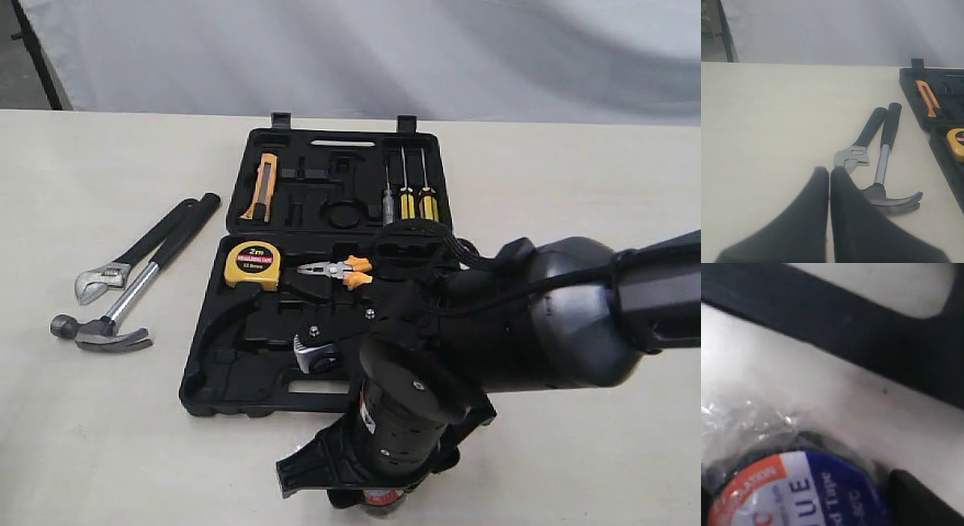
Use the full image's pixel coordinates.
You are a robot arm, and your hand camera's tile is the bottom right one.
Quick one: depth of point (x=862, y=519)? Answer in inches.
approx. 3.4 in
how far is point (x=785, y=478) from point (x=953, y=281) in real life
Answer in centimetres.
approx. 6.8 cm
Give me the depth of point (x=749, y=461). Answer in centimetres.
approx. 10.1 cm
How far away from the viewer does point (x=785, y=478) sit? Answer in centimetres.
approx. 9.6 cm
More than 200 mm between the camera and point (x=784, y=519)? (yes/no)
no
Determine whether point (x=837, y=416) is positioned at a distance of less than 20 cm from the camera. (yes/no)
yes
